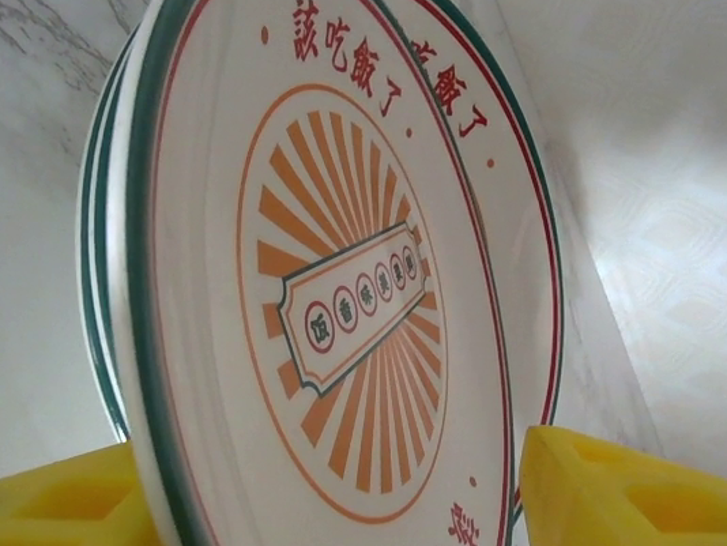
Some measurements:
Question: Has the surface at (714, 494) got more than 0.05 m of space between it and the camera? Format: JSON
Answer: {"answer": true}

